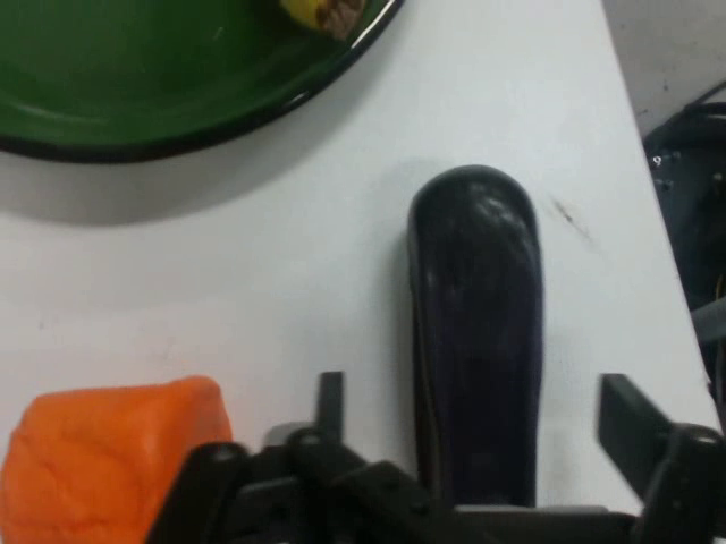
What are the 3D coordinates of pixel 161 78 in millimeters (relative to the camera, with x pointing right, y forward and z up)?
(-71, 243, 68)

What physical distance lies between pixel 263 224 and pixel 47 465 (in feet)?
0.338

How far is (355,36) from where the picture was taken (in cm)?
21.1

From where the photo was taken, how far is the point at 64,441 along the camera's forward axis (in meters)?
0.173

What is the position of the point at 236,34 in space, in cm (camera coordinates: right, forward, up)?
(-4.5, 24.7, 8.5)

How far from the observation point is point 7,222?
239mm

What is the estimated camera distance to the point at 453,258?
203 mm

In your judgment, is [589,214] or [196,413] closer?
[196,413]

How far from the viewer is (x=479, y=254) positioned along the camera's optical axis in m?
0.203

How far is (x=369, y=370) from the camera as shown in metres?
0.229

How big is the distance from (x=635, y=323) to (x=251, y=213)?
0.137 metres

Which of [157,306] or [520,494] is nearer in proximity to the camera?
[520,494]

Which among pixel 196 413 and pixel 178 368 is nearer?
pixel 196 413

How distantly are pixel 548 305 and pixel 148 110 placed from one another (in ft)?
0.500

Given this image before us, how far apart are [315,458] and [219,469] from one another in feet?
0.055

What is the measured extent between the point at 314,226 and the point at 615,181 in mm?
107

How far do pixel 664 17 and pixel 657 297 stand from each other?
779mm

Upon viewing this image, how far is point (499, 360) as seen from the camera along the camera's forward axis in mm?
199

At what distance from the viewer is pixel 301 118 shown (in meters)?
0.246

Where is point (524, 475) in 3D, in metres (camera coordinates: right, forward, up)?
(0.045, 0.194, -0.058)

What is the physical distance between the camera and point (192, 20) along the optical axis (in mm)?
248
